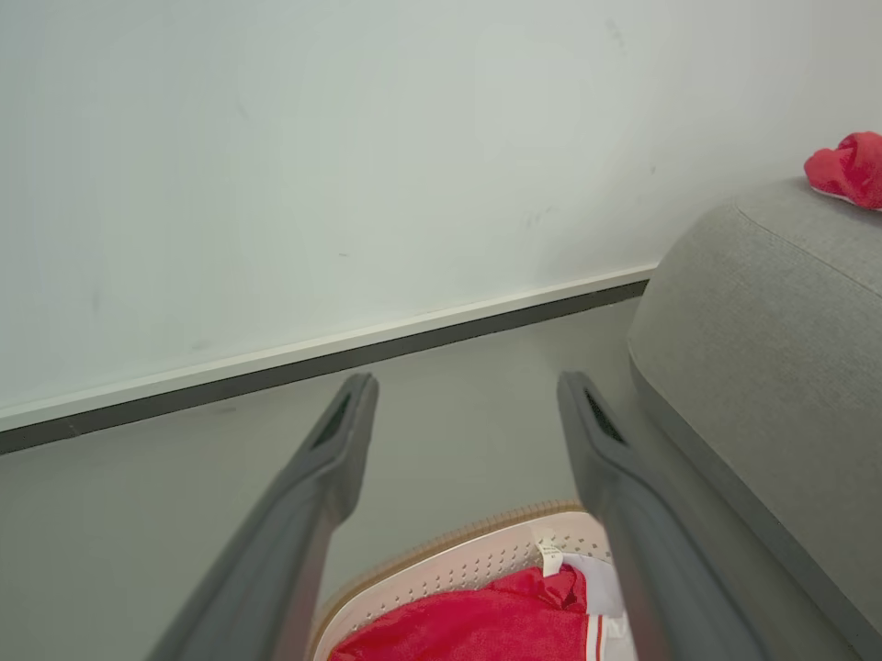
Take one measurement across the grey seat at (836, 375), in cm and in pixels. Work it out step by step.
True size ≈ 41.3 cm
Opposite edges: (836, 201), (836, 625)
Apparent size = 625 - 201 = 424 px
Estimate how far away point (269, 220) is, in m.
0.516
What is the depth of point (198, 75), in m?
0.403
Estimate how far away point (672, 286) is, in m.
0.507
